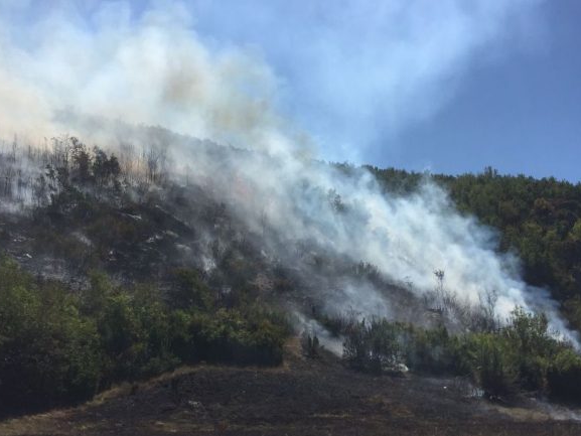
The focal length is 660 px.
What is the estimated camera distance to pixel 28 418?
22286mm

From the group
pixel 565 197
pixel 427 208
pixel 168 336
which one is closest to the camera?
pixel 168 336

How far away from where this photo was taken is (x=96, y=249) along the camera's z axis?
41.5 meters

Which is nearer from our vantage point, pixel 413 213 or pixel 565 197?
pixel 413 213

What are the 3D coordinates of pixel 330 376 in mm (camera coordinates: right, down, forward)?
(1894, 7416, 30782)

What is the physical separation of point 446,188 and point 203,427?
56.5m

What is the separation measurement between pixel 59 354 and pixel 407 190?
49597mm

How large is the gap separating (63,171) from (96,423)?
101 ft

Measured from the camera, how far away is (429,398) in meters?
28.2

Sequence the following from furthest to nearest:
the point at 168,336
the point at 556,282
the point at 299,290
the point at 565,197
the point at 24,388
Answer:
the point at 565,197, the point at 556,282, the point at 299,290, the point at 168,336, the point at 24,388

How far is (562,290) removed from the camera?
176ft

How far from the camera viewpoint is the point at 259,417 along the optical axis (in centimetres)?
2367

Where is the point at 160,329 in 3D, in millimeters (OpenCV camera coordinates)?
(-5865, 5055, 29929)

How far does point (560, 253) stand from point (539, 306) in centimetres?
1131

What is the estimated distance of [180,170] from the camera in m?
60.9

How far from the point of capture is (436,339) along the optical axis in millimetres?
34917

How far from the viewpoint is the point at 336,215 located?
187 ft

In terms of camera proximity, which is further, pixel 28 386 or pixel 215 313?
pixel 215 313

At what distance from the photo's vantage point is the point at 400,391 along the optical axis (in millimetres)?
29213

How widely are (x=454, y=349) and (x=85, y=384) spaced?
18.9 meters

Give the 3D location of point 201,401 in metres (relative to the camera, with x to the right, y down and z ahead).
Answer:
(-3.40, 7.04, 25.36)

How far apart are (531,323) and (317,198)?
84.9 ft
